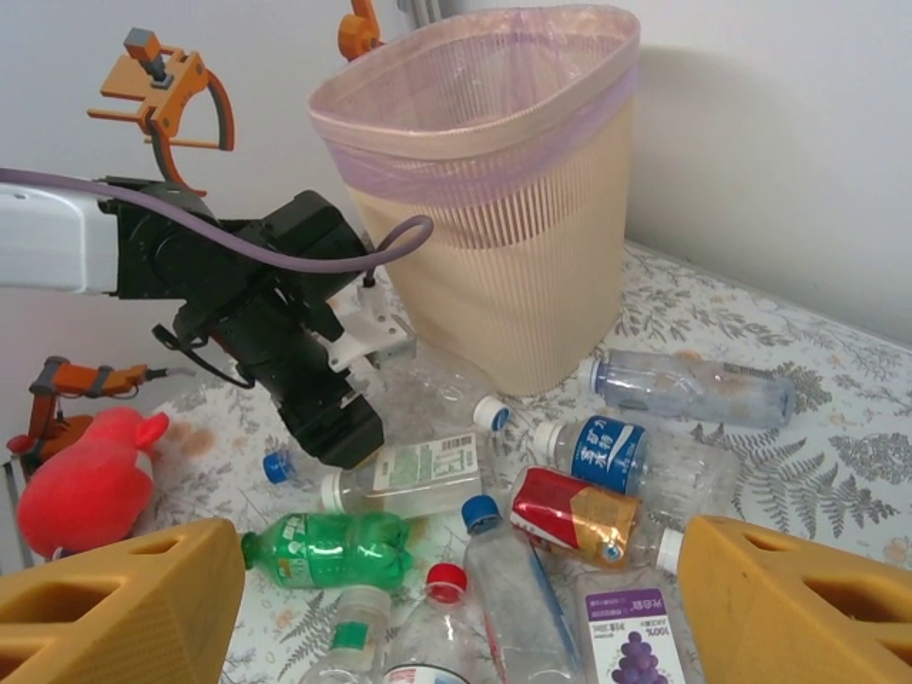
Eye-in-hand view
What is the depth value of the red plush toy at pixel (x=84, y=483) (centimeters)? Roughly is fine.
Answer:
I'd estimate 50 cm.
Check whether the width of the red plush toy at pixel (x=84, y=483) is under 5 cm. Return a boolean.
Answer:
False
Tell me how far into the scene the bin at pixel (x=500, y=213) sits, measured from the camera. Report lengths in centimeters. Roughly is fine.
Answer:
42 cm or so.
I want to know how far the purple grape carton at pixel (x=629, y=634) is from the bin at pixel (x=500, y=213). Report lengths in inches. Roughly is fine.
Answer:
Around 12 in, point to point.
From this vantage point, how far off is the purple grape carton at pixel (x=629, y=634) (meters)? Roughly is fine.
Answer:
0.37 m or so.
